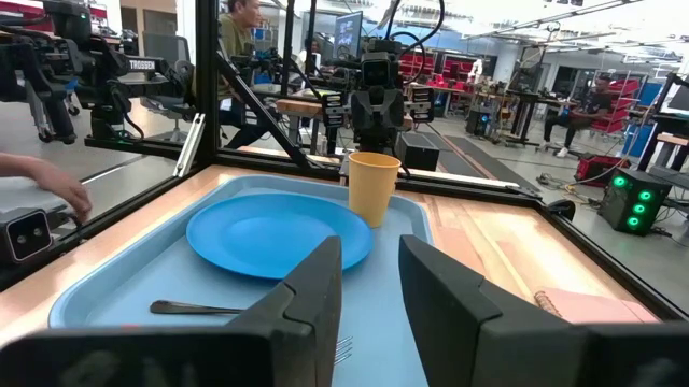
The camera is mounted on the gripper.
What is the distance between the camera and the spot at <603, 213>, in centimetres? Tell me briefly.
The spot at <603, 213> sits 355.5 cm from the camera.

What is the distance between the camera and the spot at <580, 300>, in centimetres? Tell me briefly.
The spot at <580, 300> sits 43.4 cm from the camera.

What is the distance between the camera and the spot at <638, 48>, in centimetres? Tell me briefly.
The spot at <638, 48> sits 480.8 cm from the camera.

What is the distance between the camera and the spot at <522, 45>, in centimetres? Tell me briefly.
The spot at <522, 45> sits 519.4 cm from the camera.

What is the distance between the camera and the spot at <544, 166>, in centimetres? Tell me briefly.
The spot at <544, 166> sits 470.3 cm from the camera.

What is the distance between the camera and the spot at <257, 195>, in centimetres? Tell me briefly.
The spot at <257, 195> sits 55.1 cm from the camera.

